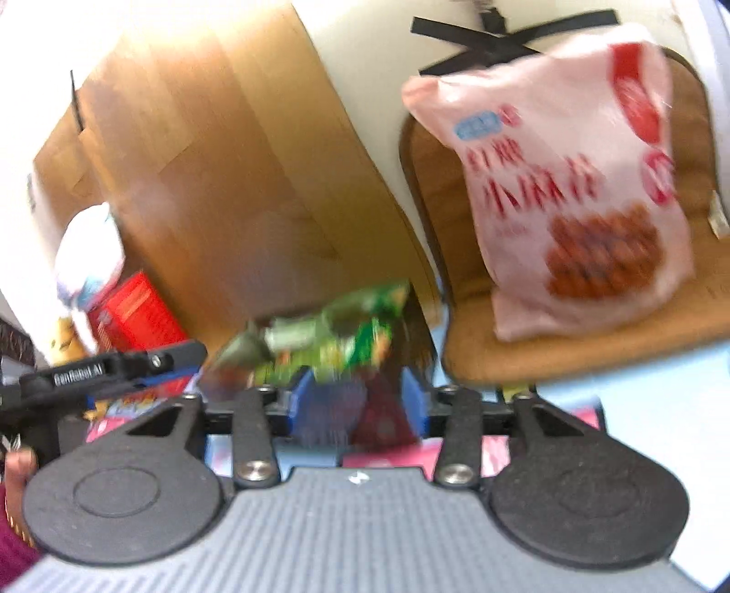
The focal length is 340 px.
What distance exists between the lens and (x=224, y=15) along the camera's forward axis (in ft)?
0.802

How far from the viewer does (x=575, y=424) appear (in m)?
0.066

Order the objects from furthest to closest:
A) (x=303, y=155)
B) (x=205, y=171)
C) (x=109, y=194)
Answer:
(x=109, y=194), (x=205, y=171), (x=303, y=155)

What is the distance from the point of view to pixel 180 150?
1.148 feet

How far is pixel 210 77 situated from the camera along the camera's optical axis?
28.7 cm

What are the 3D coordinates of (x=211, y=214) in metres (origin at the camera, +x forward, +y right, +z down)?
(0.393, -0.181, -0.096)

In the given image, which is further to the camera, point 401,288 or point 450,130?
point 401,288

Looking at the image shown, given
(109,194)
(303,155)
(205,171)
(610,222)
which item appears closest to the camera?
(610,222)

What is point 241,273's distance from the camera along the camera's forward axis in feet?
1.432

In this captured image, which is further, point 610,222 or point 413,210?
point 413,210

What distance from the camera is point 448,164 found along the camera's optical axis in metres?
0.284

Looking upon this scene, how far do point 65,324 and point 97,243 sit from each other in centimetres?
24.1

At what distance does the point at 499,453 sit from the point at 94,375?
251mm

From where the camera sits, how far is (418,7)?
22.6 cm

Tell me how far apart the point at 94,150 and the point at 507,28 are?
0.576 metres

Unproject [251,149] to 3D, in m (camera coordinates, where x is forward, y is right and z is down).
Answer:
(0.326, -0.110, -0.150)

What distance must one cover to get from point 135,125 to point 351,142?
1.001ft

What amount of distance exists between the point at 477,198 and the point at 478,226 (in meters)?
0.025

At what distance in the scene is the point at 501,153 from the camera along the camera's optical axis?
0.663 ft

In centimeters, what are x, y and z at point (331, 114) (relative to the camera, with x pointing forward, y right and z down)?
(28.6, -2.2, -16.4)

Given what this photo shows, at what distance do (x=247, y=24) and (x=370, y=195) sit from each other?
0.742 feet

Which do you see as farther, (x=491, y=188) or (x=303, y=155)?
(x=303, y=155)

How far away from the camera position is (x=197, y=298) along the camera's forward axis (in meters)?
0.489
